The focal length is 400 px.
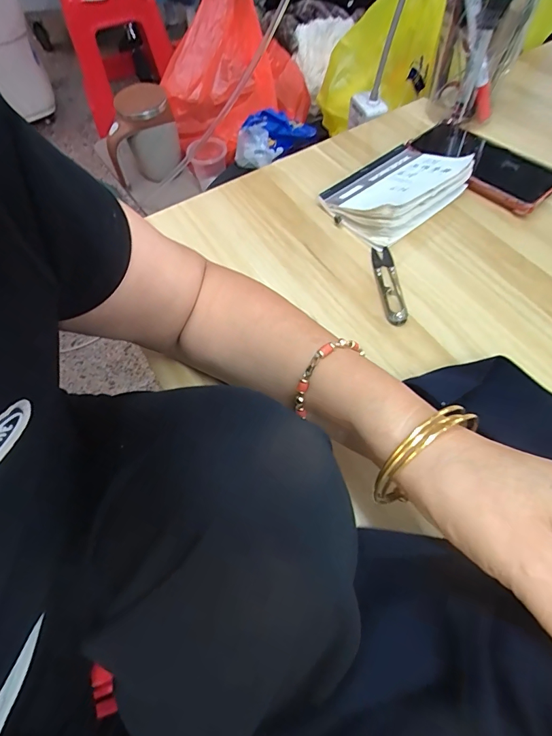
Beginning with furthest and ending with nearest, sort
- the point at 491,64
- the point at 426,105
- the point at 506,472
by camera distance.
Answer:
the point at 426,105, the point at 491,64, the point at 506,472

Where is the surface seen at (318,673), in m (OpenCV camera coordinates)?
(0.020, 0.145, 0.191)

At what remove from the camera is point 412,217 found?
1.329 feet

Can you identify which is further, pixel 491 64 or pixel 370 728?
pixel 491 64

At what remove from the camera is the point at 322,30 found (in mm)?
753

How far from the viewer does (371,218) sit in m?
0.394

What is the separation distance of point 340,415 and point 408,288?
213 millimetres

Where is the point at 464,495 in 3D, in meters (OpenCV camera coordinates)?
(0.078, 0.052, 0.166)

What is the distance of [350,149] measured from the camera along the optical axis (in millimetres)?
493

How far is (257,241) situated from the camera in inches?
16.82

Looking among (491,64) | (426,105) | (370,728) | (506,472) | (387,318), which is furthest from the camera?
(426,105)

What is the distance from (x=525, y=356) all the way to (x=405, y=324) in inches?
4.12

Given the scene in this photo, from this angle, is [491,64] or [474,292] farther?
[491,64]

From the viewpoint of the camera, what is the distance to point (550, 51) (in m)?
0.590

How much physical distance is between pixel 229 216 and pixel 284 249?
0.264ft

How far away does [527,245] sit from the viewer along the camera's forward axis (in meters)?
0.410

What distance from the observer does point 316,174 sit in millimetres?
473

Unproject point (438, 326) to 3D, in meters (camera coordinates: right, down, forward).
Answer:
(0.148, -0.038, 0.365)

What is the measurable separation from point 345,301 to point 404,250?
0.091m

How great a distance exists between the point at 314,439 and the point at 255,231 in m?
0.309

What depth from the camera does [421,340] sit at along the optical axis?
0.355m

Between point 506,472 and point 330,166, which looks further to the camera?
point 330,166

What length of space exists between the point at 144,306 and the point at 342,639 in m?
0.213
